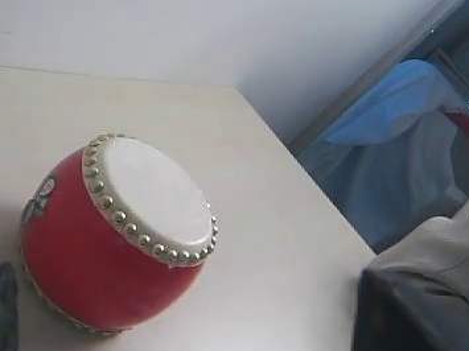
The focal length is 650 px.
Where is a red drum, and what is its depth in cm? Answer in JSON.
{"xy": [118, 227], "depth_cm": 43.4}
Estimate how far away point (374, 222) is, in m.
2.255
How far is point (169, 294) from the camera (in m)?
0.476
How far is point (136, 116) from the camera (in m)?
0.799
